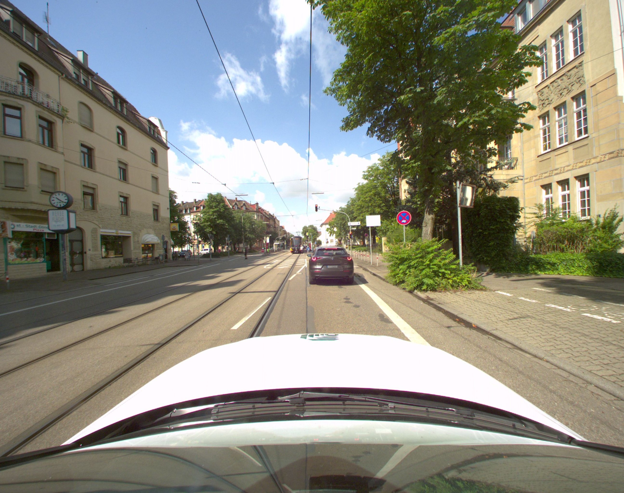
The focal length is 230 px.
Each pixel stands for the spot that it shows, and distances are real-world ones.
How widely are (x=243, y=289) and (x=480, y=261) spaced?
10.2 meters

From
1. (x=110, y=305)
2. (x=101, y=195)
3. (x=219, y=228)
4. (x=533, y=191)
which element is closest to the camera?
(x=110, y=305)

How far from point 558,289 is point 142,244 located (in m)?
34.6

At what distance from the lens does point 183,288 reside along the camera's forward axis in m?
9.56

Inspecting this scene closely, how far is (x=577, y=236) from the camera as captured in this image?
36.6 ft

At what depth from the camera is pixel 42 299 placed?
928 centimetres

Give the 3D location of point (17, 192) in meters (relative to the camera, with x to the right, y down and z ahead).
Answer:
(-18.20, -3.19, 14.24)

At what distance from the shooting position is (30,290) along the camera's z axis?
11.0 meters

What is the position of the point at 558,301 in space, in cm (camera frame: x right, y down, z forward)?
(547, 126, 528)

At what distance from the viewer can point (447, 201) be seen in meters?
12.2

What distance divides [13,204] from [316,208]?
23.5 m

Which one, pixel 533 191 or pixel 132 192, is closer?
pixel 533 191

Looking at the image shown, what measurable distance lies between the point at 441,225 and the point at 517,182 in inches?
182

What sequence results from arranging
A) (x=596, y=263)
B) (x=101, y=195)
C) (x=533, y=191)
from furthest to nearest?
(x=101, y=195) > (x=533, y=191) > (x=596, y=263)

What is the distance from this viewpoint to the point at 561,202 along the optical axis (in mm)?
12826

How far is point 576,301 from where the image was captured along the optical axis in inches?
205

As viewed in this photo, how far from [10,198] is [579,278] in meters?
28.0

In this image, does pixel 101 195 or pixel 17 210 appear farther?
pixel 101 195

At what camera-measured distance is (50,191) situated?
625 inches

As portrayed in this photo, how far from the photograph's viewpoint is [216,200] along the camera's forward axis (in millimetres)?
51141

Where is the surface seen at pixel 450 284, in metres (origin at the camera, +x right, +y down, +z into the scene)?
(4.19, 1.22, 7.28)

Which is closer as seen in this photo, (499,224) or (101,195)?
(499,224)

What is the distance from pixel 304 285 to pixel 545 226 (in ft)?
42.2
